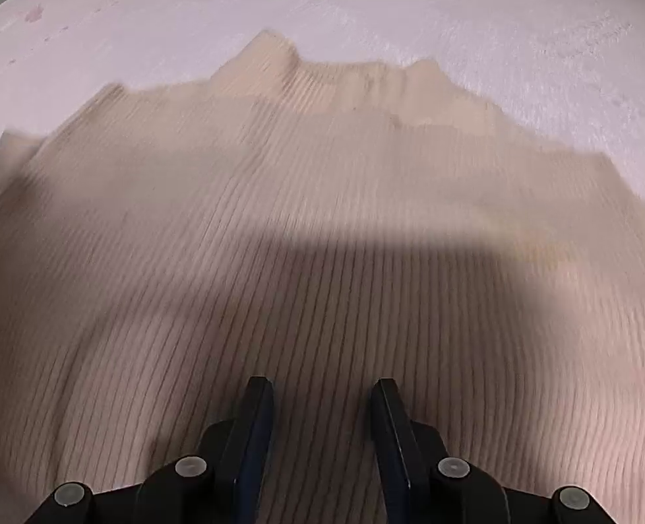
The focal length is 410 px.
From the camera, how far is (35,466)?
115mm

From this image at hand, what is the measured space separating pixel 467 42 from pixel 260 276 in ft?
0.950

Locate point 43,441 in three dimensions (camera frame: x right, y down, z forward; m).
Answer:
(-0.110, 0.068, 0.120)

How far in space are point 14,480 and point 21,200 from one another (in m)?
0.146

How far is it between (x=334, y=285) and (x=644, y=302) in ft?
0.471

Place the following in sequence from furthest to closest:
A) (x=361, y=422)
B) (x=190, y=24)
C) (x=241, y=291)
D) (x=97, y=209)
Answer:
(x=190, y=24)
(x=97, y=209)
(x=241, y=291)
(x=361, y=422)

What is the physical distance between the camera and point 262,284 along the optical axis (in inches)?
6.19

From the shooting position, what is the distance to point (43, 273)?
0.521ft

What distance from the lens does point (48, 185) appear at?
0.187 m

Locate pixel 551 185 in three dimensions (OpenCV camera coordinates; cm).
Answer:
(12.7, -4.5, 19.9)

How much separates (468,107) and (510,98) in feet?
0.179

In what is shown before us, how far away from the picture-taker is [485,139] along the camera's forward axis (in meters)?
0.220

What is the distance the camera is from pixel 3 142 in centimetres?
21.2

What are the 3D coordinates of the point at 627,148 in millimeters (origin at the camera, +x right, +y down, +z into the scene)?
(237, -93, 243)

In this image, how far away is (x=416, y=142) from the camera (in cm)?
21.3

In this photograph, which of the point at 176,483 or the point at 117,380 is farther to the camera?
the point at 117,380

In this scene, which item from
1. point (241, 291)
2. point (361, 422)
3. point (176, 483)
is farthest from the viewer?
point (241, 291)

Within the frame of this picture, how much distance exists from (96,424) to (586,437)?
185mm

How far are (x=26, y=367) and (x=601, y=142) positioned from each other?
37.5cm

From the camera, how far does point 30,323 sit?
14.5cm

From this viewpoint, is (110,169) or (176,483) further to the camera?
(110,169)

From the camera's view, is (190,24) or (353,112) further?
(190,24)

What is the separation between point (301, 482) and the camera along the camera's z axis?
0.372ft
